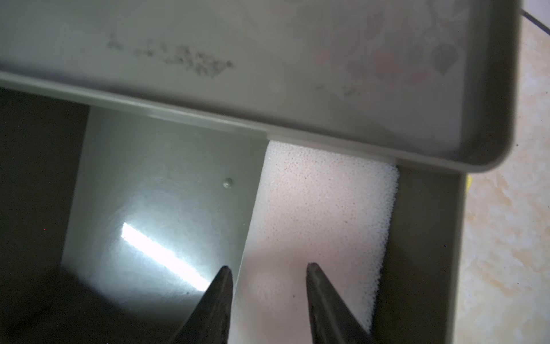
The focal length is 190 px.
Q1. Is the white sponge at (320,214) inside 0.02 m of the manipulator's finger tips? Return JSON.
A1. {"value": false}

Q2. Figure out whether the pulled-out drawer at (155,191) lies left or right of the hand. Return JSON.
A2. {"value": "left"}

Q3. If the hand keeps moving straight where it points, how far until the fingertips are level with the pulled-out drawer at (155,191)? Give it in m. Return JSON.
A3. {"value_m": 0.041}

